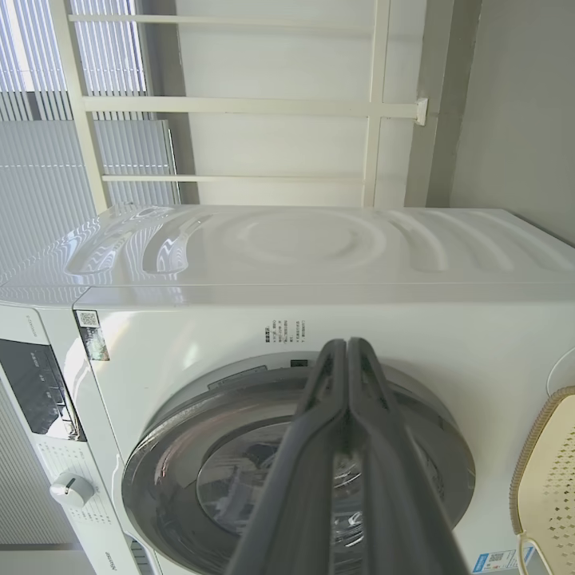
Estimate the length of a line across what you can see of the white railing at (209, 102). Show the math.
Physical size: about 74.8 cm
Edges: (71, 106), (382, 99)
Size in pixels = sqrt((382 - 71)^2 + (106 - 99)^2) = 311 px
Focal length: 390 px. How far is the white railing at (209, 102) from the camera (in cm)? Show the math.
Depth = focal length * physical size / size in pixels = 390 * 74.8 / 311 = 93.8 cm
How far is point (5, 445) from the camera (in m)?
1.38
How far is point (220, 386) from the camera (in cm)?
41.8
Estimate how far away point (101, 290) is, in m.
0.42
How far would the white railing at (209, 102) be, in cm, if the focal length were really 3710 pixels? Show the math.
Depth = focal length * physical size / size in pixels = 3710 * 74.8 / 311 = 892.3 cm
